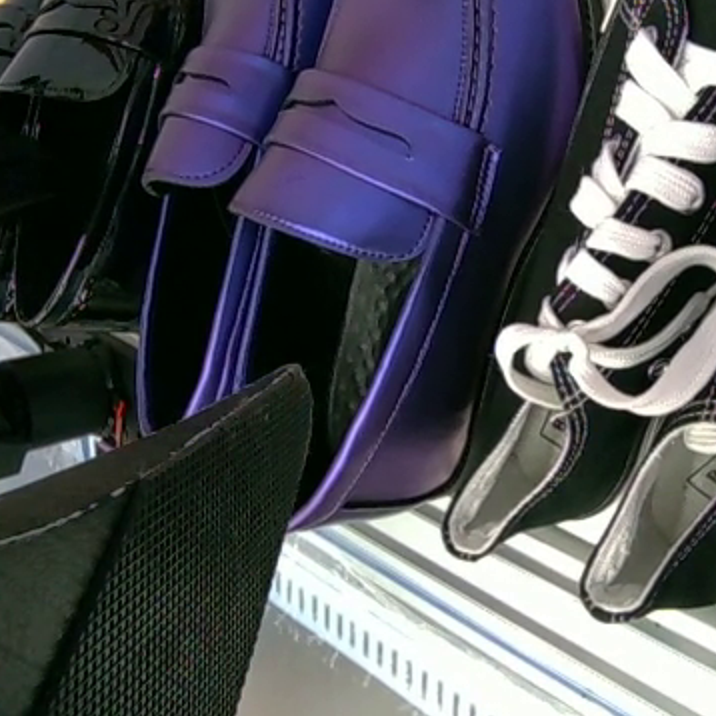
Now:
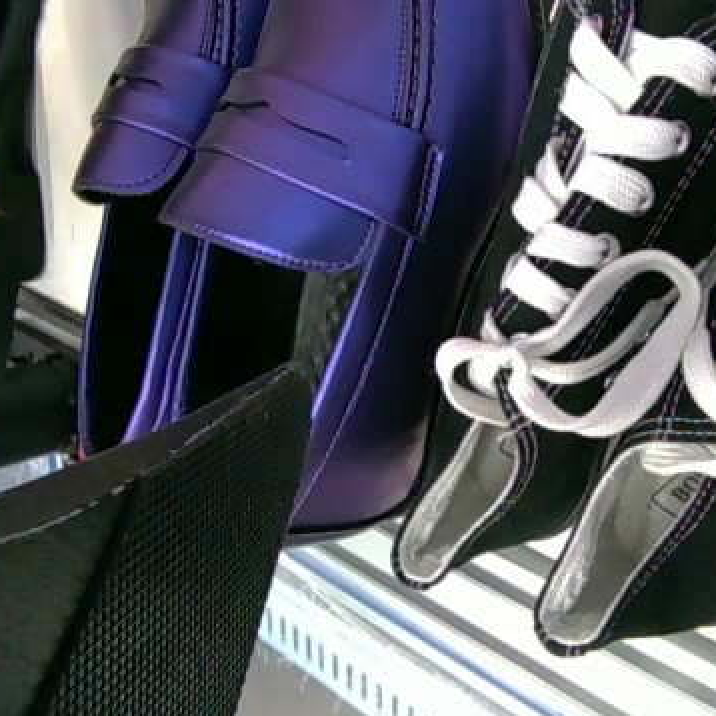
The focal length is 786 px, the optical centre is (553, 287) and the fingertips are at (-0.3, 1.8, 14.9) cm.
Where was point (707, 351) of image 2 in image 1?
out of view
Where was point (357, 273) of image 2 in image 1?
[413, 263]
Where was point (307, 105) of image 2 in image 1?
[371, 104]
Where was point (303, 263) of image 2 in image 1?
[366, 252]
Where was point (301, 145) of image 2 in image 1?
[366, 141]
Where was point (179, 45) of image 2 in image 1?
[244, 46]
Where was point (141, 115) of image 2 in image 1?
[208, 111]
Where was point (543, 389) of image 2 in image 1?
[598, 371]
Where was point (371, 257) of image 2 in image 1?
[429, 248]
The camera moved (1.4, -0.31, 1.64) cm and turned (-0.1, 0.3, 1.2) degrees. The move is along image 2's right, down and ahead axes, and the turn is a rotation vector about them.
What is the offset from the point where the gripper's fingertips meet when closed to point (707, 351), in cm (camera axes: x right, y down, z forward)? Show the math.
Match in image 1: out of view, so can't triangulate
Estimated depth ≈ 17.6 cm
Right of the camera = (x − centre x) × depth ÷ focal length = (707 − 553) × 17.6 ÷ 786 = 3.4 cm
Down from the camera = (y − centre y) × depth ÷ focal length = (351 − 287) × 17.6 ÷ 786 = 1.4 cm
Offset = (right, down, depth) − fingertips = (3.4, 1.4, 17.6) − (-0.3, 1.8, 14.9) = (3.7, -0.4, 2.7) cm
Between the fingers? no
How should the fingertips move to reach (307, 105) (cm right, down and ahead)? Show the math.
Match in image 1: (371, 104)
Lens distortion: small
With the camera's turn undone = (371, 104) rotated by (0.1, -0.3, -1.2) degrees = (363, 106)
Shift in x = 363 − 307 = 56 px
Pixels from centre = 363 − 553 = -190 px
Depth = (focal length × move right − pixels from centre × move ahead) ÷ shift = (786 × 1.4 − (-190) × 1.64) ÷ 56 = (1100.4 − (-311.6)) ÷ 56 = 1412 ÷ 56 = 25.2 cm
Right of the camera = (x − centre x) × depth ÷ focal length = (307 − 553) × 25.2 ÷ 786 = -7.9 cm
Down from the camera = (y − centre y) × depth ÷ focal length = (105 − 287) × 25.2 ÷ 786 = -5.8 cm
Offset = (right, down, depth) − fingertips = (-7.9, -5.8, 25.2) − (-0.3, 1.8, 14.9) = (-7.6, -7.6, 10.3) cm
Between the fingers? no
